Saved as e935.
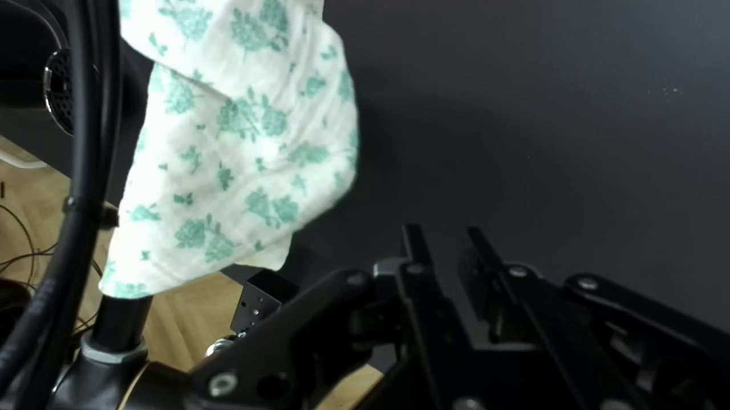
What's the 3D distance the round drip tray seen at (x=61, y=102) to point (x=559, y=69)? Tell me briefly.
Around 48.9 centimeters.
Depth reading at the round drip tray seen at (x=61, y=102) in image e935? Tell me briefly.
Somewhere near 44.8 centimeters.
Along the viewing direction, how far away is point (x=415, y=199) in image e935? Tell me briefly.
Maybe 36.9 centimeters.
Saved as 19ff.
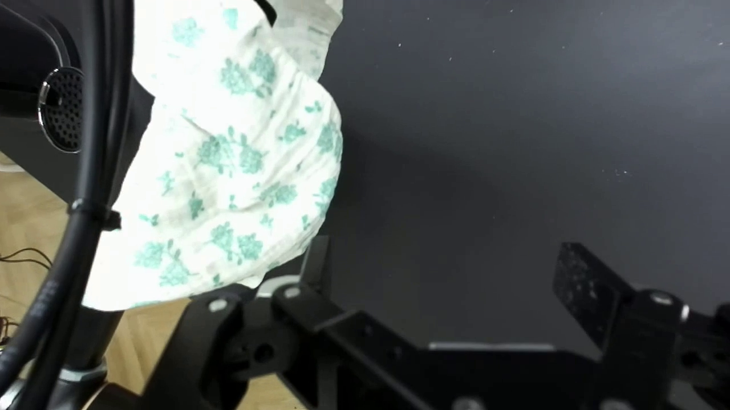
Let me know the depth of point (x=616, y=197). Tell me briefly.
Estimated at 32.2 centimeters.
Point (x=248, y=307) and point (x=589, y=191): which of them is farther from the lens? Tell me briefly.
point (x=589, y=191)
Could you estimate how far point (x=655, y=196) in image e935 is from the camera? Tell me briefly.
Somewhere near 30.6 centimeters.
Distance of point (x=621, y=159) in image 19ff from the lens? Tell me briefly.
Estimated at 31.7 centimeters.
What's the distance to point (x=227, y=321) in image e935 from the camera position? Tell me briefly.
153.5 centimeters from the camera.
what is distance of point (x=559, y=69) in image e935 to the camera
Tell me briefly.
Somewhere near 30.7 centimeters.
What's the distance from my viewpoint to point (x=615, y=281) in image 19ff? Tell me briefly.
Maybe 12.7 centimeters.
